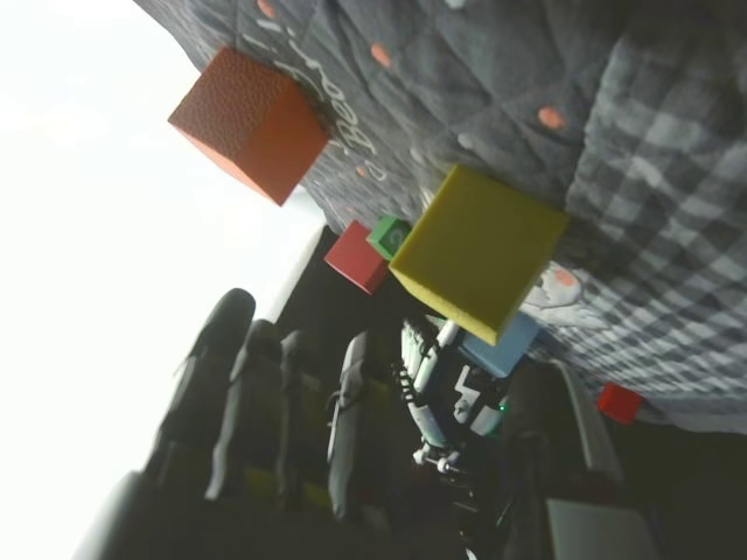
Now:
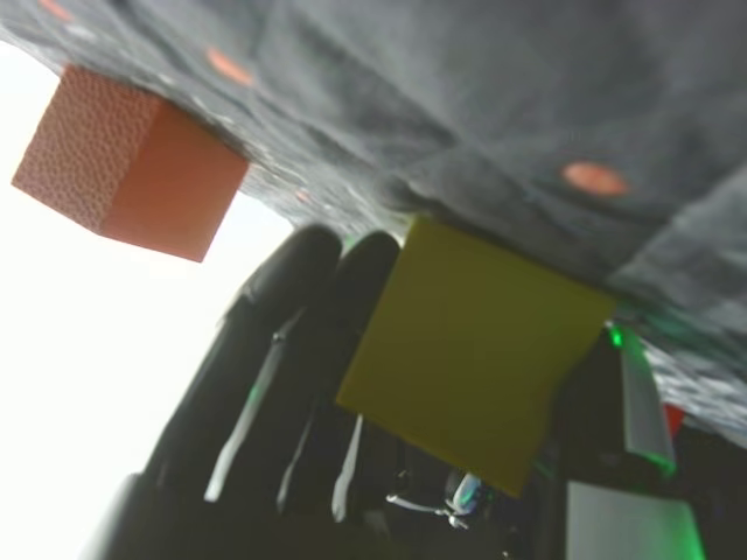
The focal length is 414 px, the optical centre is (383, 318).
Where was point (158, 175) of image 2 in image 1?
[275, 129]
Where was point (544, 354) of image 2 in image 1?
[524, 247]
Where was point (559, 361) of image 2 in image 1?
[533, 252]
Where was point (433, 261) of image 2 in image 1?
[463, 190]
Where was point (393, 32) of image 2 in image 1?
[477, 42]
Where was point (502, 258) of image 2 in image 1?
[505, 191]
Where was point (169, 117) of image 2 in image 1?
[293, 92]
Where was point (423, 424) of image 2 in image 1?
[446, 283]
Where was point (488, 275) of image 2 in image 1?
[495, 200]
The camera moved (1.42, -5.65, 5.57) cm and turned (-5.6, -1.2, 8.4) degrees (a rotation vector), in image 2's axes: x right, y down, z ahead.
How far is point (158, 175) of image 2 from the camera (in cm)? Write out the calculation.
Match in image 1: (275, 129)
Lens distortion: too large to triangulate
Estimated depth ≈ 14.0 cm
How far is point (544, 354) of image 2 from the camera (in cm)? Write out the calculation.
Match in image 1: (524, 247)
Lens distortion: small
With the camera's turn undone = (524, 247) rotated by (5.6, 1.2, -8.4) degrees = (522, 183)
Shift in y = 183 − 354 = -171 px
Pixels from centre = 183 − 318 = -135 px
Depth = (focal length × move down − pixels from centre × move ahead) / shift = (414 × (-5.65) − (-135) × 5.57) / (-171) = (-2339.1 − (-751.95)) / (-171) = -1587.15 / (-171) = 9.3 cm
